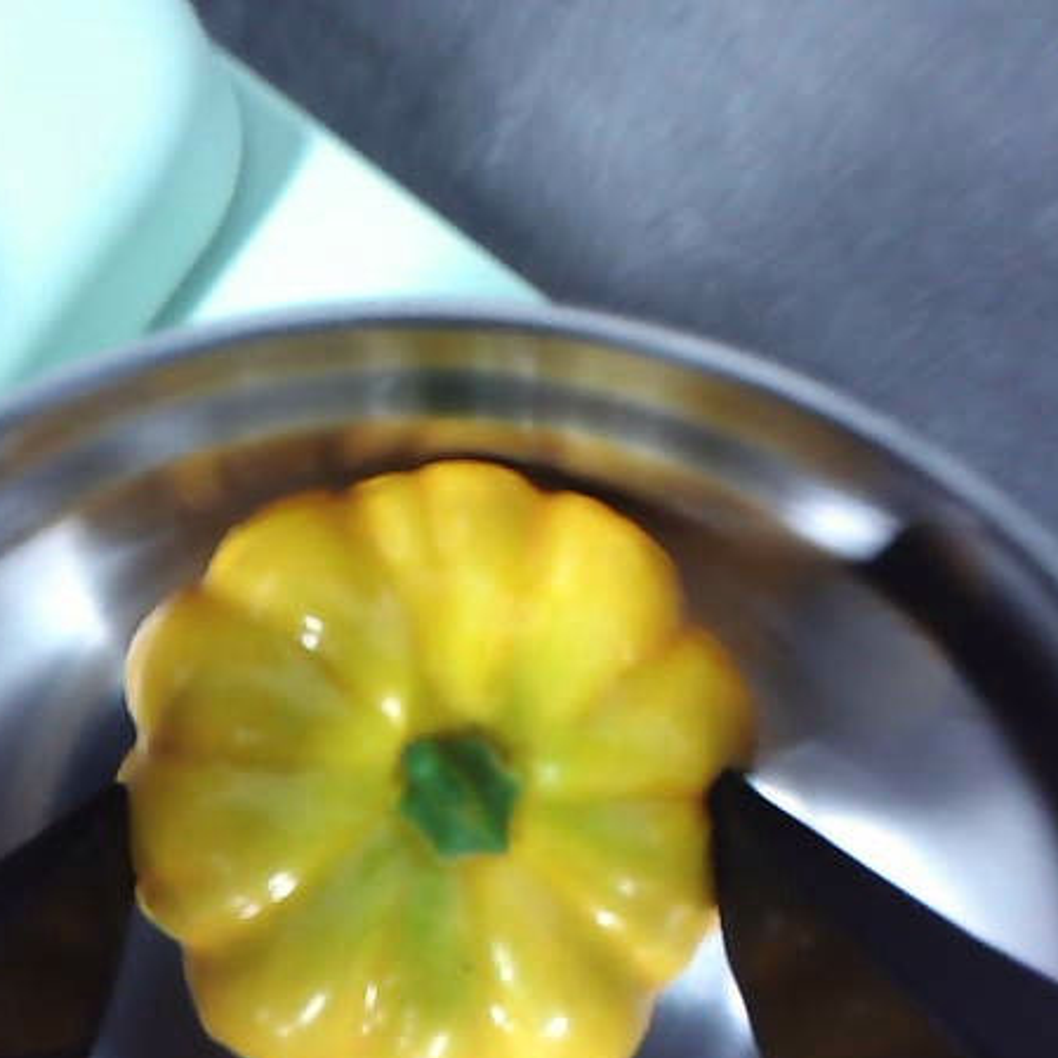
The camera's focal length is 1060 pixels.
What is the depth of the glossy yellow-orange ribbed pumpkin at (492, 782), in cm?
12.0
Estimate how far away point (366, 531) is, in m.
0.123
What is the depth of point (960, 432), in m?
0.229
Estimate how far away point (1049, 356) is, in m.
0.230
